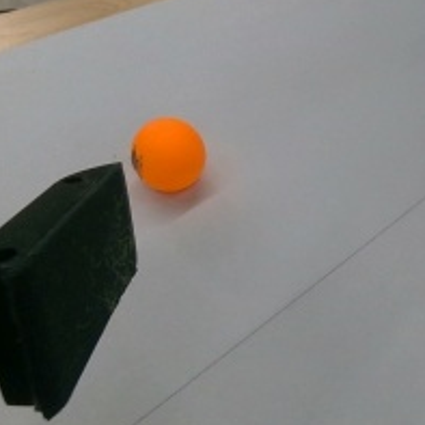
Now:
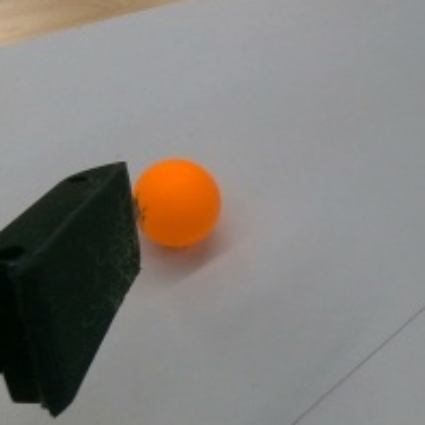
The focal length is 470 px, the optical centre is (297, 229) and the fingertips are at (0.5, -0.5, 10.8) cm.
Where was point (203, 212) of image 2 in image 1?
[192, 162]
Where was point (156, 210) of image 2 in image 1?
[150, 160]
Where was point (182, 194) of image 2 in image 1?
[172, 147]
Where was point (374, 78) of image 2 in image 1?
[349, 49]
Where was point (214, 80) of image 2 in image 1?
[202, 61]
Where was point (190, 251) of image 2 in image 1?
[182, 195]
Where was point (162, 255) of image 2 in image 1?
[158, 199]
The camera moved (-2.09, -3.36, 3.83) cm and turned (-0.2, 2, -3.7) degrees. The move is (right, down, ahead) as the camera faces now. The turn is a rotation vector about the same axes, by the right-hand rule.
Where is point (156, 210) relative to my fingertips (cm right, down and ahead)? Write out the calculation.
Match in image 1: (150, 160)
Lens distortion: small
With the camera's turn undone = (150, 160) rotated by (0.2, -2, 3.7) degrees = (137, 148)
Shift in y = 148 - 210 = -62 px
Pixels from centre = 148 - 229 = -81 px
Depth = (focal length · move down - pixels from centre · move ahead) / shift = (470 · (-3.36) - (-81) · 3.83) / (-62) = (-1579.2 - (-310.23)) / (-62) = -1268.97 / (-62) = 20.5 cm
Right of the camera = (x - centre x) · depth / focal length = (156 - 297) · 20.5 / 470 = -6.2 cm
Down from the camera = (y - centre y) · depth / focal length = (210 - 229) · 20.5 / 470 = -0.8 cm
Offset = (right, down, depth) - fingertips = (-6.2, -0.8, 20.5) - (0.5, -0.5, 10.8) = (-6.7, -0.3, 9.7) cm
Would the fingertips close on that exact spot? no
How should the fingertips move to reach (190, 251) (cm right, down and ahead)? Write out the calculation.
Match in image 1: (182, 195)
Lens distortion: small
With the camera's turn undone = (182, 195) rotated by (0.2, -2, 3.7) degrees = (167, 185)
Shift in y = 185 - 251 = -66 px
Pixels from centre = 185 - 229 = -44 px
Depth = (focal length · move down - pixels from centre · move ahead) / shift = (470 · (-3.36) - (-44) · 3.83) / (-66) = (-1579.2 - (-168.52)) / (-66) = -1410.68 / (-66) = 21.4 cm
Right of the camera = (x - centre x) · depth / focal length = (190 - 297) · 21.4 / 470 = -4.9 cm
Down from the camera = (y - centre y) · depth / focal length = (251 - 229) · 21.4 / 470 = 1.0 cm
Offset = (right, down, depth) - fingertips = (-4.9, 1.0, 21.4) - (0.5, -0.5, 10.8) = (-5.4, 1.5, 10.6) cm
Would the fingertips close on that exact spot? no
